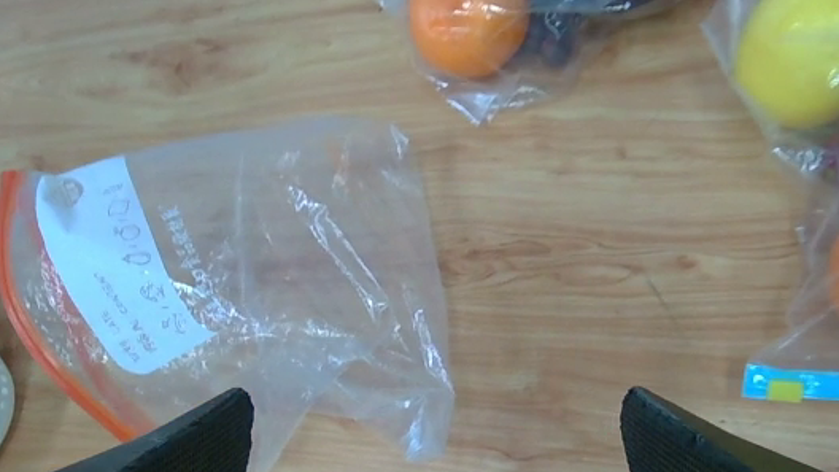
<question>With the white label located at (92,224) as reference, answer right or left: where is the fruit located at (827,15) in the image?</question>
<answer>right</answer>
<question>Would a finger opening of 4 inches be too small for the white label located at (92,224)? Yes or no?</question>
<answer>No</answer>
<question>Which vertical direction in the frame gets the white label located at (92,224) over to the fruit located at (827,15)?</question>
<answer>up</answer>
